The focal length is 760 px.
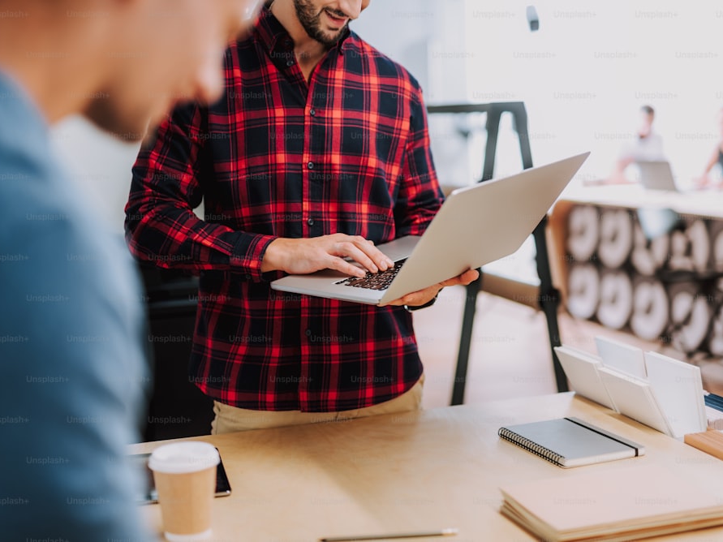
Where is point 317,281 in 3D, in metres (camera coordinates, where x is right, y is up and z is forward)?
(-0.09, -0.02, 1.54)

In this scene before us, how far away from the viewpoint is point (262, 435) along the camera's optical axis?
1553 mm

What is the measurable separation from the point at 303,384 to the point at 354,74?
0.75 meters

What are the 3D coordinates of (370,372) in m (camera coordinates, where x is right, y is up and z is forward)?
(0.02, -0.24, 1.80)

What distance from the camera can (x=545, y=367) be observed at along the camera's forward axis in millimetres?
4730

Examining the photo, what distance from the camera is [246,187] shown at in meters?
1.75

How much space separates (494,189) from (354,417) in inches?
27.7

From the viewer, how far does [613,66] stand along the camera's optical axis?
6960mm

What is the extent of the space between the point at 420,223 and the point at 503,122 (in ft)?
16.2

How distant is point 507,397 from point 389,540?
3.16 meters

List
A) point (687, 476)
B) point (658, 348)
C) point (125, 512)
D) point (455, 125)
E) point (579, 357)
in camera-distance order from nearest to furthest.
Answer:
point (125, 512) < point (687, 476) < point (579, 357) < point (658, 348) < point (455, 125)

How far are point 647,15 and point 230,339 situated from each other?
636 cm

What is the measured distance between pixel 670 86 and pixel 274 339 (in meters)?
6.36

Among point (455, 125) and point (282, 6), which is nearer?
point (282, 6)

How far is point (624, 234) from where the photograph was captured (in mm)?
5263

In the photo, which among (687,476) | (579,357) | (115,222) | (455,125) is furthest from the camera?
(455,125)

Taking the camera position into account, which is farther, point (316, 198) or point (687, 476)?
point (316, 198)

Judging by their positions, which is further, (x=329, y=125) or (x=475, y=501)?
(x=329, y=125)

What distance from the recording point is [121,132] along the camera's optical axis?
0.45 metres

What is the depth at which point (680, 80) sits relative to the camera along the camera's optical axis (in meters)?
6.97

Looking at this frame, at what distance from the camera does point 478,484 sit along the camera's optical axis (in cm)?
126

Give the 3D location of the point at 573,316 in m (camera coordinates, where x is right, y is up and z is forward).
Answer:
(1.59, -0.34, 5.70)

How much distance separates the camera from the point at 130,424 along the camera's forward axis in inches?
16.7
